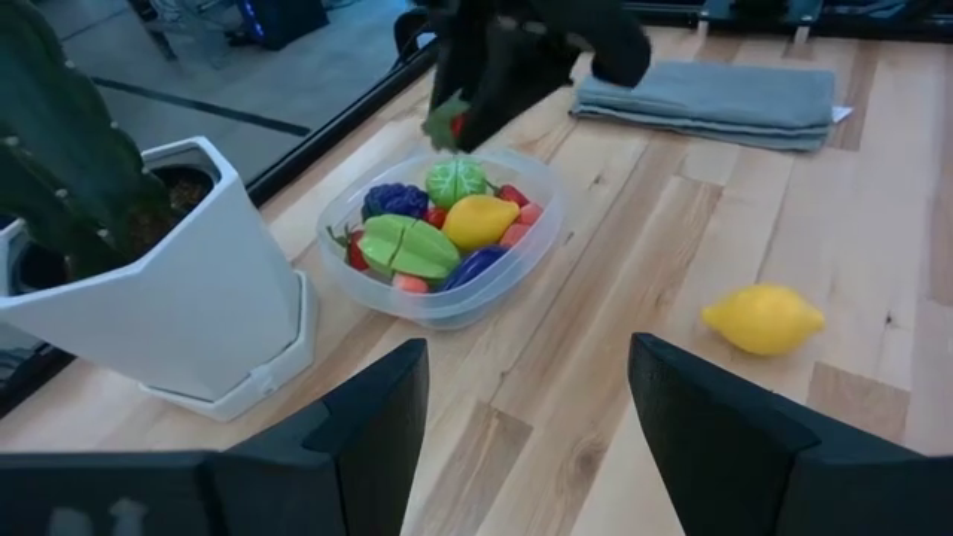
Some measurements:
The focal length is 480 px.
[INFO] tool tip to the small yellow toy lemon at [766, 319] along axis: 159 millimetres
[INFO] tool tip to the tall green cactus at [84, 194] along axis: 137 millimetres
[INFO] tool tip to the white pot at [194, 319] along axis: 145 millimetres
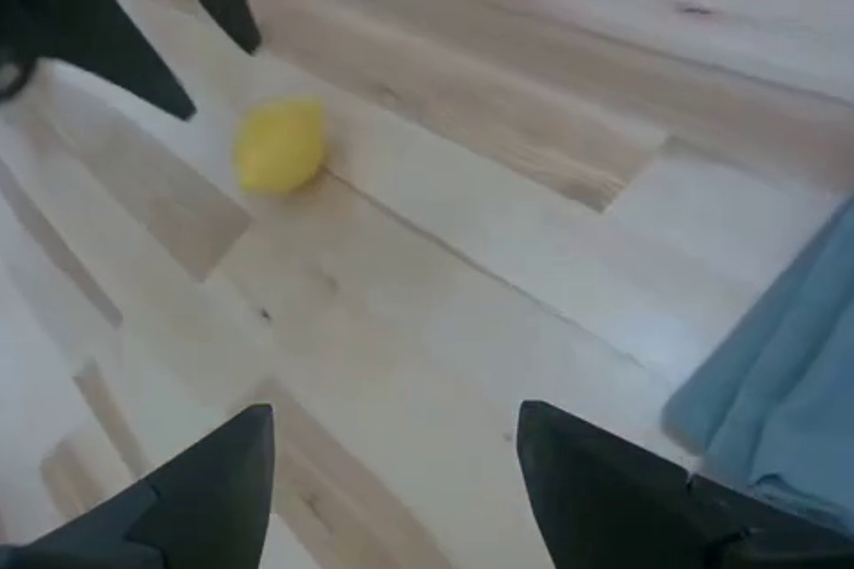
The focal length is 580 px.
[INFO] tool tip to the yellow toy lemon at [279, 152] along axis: 192 millimetres
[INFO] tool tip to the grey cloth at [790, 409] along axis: 55 millimetres
